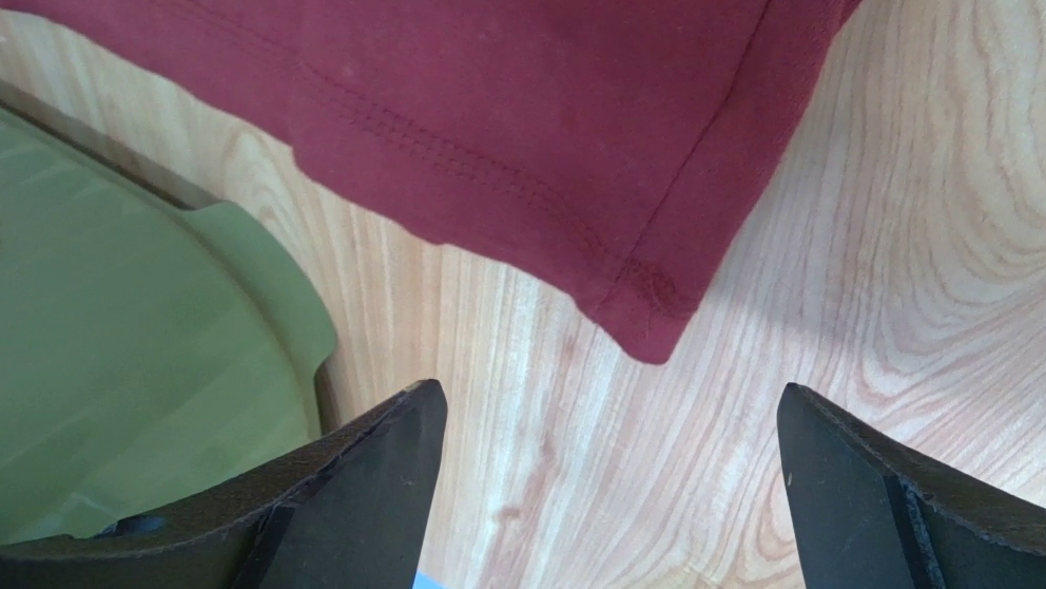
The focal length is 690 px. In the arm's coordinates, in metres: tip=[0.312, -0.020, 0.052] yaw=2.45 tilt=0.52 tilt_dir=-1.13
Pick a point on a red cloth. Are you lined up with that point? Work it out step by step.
Red cloth: at (538, 87)
Where the gripper would land: (679, 318)
Offset right in the picture ≈ -0.038 m
Offset up in the picture ≈ 0.053 m
Picture right, in the arm's axes = (cos(yaw), sin(yaw)) = (cos(2.45), sin(2.45)) = (-0.770, 0.638)
Picture up, in the arm's axes = (-sin(yaw), cos(yaw)) = (-0.638, -0.770)
Move = offset right * picture right + offset up * picture up = -0.038 * (-0.770, 0.638) + 0.053 * (-0.638, -0.770) = (-0.005, -0.065) m
Target = tip + move = (0.312, -0.020) + (-0.005, -0.065) = (0.307, -0.085) m
Distance to move = sqrt((-0.005)^2 + (-0.065)^2) = 0.065 m
Lined up (within 0.02 m)? 0.065 >= 0.02, so no
